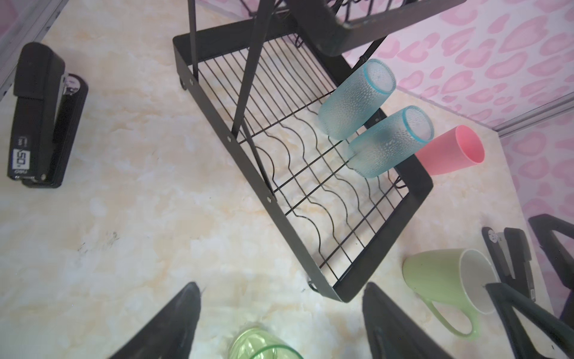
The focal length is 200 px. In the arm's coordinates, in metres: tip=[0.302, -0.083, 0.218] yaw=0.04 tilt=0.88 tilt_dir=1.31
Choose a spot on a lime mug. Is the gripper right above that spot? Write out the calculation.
Lime mug: at (444, 280)
Spot straight below the gripper: (226, 272)
Error right in the image ~ 0.311 m
Error up in the image ~ -0.014 m
Image right, in the arm's axes = (cos(yaw), sin(yaw)) = (cos(0.04), sin(0.04)) = (0.999, 0.040)
Image up, in the arm's axes = (-sin(yaw), cos(yaw)) = (-0.040, 0.999)
Move = error right * image right + error up * image up = 0.311 * (0.999, 0.040) + (-0.014) * (-0.040, 0.999) = (0.311, -0.002) m
New position = tip + move = (0.302, -0.083) + (0.311, -0.002) = (0.613, -0.085) m
Distance to move = sqrt(0.311**2 + (-0.002)**2) = 0.311 m
Lined up (within 0.02 m)? 0.311 >= 0.02, so no
